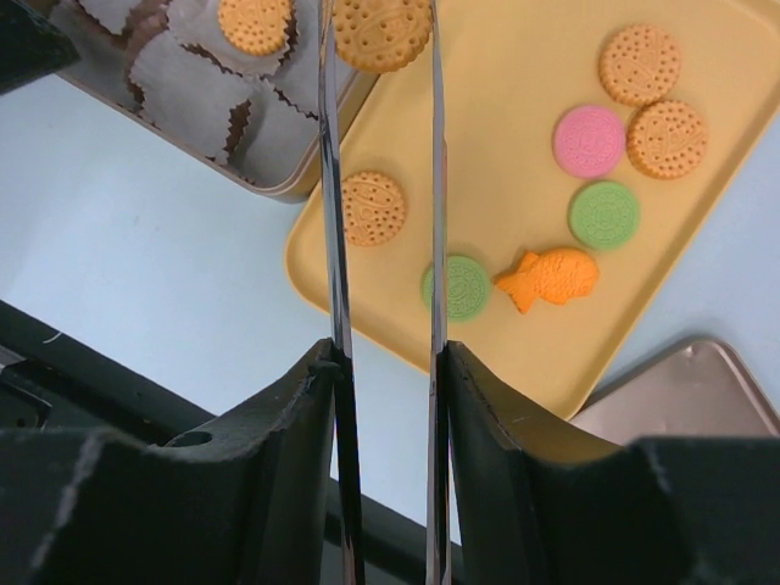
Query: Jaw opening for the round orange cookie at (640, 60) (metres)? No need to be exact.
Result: About 0.05 metres
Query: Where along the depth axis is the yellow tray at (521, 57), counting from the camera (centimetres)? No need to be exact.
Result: About 30 centimetres
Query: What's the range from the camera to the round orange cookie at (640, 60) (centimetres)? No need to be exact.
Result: About 29 centimetres
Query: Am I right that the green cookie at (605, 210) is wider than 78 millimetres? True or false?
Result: False
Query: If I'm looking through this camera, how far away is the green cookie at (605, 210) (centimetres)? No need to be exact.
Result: About 30 centimetres
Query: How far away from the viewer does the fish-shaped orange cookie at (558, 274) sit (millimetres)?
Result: About 296 millimetres
